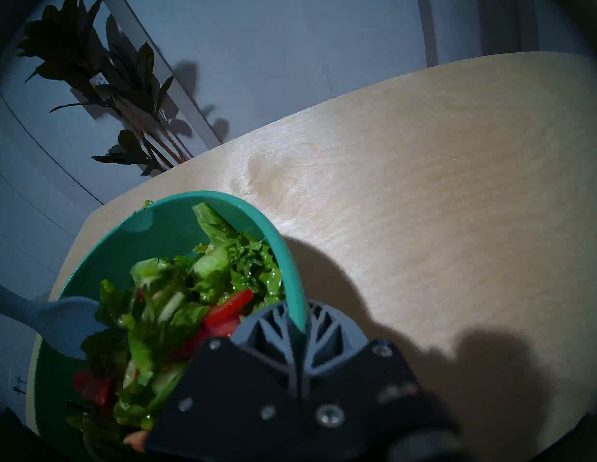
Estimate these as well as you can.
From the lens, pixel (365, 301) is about 15.9 centimetres away.
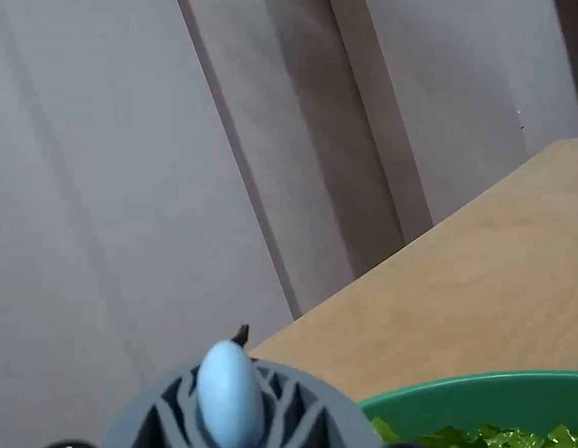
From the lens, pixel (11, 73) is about 130.4 centimetres away.
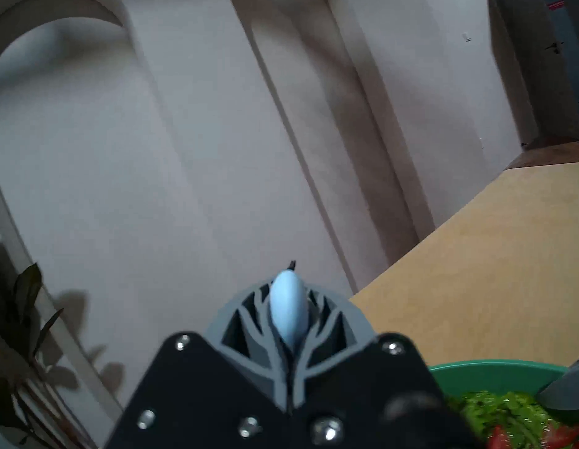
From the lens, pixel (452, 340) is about 33.5 centimetres away.
